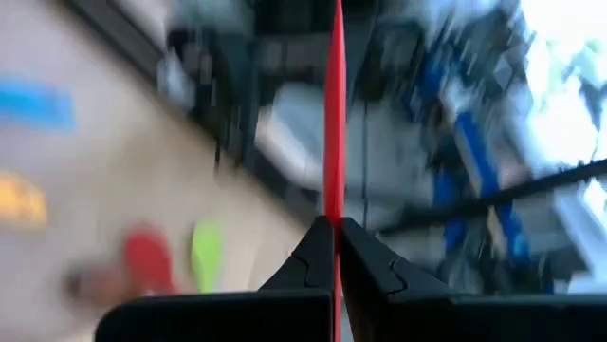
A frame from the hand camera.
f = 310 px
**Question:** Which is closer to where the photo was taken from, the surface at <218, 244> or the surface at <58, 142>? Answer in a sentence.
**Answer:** Of the two, the surface at <218, 244> and the surface at <58, 142>, the one nearest the camera is the surface at <58, 142>.

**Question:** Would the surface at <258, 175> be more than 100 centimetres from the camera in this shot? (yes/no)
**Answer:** No

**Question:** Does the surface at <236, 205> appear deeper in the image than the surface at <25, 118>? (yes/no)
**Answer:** Yes

